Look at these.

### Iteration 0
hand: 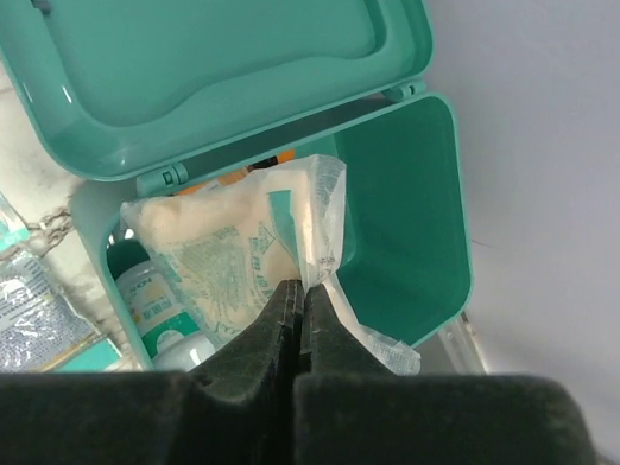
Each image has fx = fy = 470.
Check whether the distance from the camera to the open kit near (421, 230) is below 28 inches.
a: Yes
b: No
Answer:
a

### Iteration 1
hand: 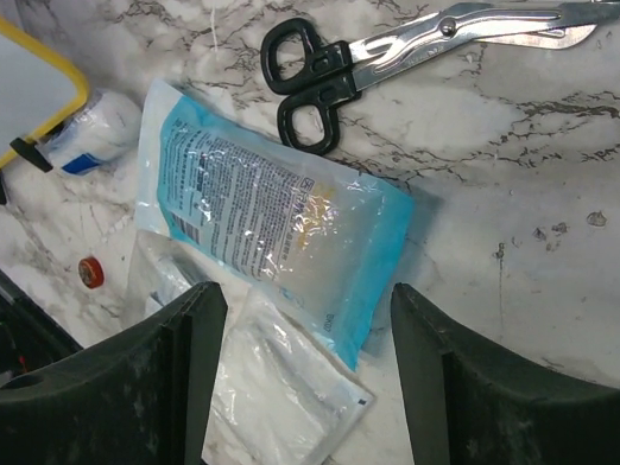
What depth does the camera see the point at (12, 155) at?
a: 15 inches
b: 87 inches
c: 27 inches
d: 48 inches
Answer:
a
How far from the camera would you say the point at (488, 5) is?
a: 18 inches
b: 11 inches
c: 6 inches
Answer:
c
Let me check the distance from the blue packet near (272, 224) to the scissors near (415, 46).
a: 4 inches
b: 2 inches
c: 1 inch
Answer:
a
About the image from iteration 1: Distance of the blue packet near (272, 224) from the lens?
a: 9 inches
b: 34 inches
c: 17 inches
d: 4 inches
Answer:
a

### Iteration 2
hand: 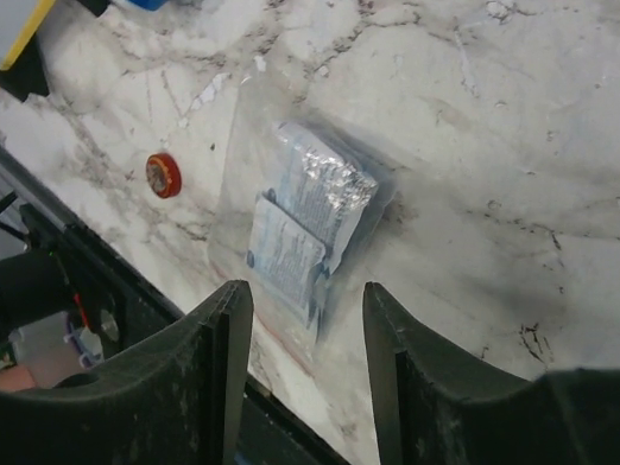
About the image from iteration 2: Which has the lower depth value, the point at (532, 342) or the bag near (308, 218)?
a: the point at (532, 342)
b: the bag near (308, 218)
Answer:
a
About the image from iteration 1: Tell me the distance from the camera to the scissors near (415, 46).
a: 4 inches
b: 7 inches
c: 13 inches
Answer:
b

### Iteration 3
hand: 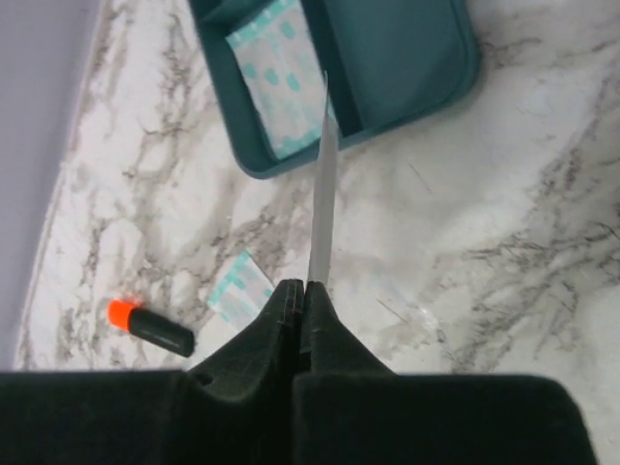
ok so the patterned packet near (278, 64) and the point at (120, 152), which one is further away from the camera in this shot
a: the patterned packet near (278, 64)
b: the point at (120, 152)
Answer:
b
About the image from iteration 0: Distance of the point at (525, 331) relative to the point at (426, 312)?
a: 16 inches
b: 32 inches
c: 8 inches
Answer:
c
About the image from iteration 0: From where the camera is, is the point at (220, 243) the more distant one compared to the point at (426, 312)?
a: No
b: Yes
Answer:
a
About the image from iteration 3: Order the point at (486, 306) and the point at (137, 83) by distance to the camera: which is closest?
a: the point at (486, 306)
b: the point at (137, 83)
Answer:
a
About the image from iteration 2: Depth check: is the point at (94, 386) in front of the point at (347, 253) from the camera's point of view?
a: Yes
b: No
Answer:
a
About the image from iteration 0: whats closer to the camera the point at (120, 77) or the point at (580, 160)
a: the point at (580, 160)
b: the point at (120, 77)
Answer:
b
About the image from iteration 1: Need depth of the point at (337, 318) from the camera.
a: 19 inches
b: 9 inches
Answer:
b
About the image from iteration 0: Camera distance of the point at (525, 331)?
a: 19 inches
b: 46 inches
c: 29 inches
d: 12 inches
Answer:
a
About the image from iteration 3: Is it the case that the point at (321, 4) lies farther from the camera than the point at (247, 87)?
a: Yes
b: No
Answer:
b
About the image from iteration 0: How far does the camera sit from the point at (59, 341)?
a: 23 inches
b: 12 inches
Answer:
b
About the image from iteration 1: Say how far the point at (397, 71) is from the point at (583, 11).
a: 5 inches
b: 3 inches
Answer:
b
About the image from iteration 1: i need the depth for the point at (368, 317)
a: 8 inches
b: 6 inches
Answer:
a
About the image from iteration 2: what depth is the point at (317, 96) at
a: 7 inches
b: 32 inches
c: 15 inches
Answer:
a
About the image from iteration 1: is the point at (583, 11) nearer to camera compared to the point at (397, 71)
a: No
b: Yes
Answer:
b
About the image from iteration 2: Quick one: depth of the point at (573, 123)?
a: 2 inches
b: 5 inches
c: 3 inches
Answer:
b
